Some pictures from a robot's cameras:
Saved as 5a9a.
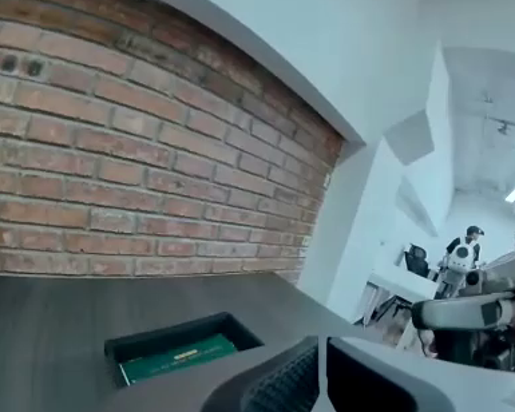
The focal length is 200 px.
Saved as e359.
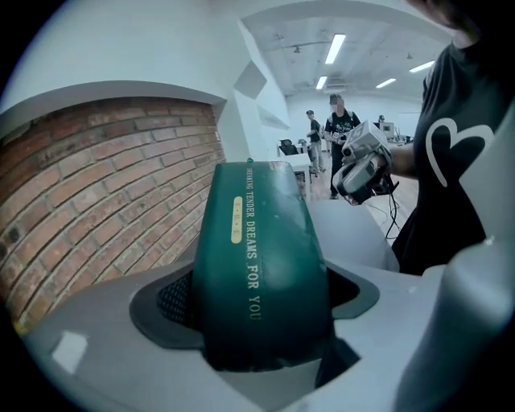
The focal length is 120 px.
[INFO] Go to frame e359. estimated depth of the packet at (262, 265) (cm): 8
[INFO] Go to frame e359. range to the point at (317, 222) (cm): 47
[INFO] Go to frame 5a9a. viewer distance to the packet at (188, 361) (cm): 22
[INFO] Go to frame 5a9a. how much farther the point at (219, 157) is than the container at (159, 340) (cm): 37
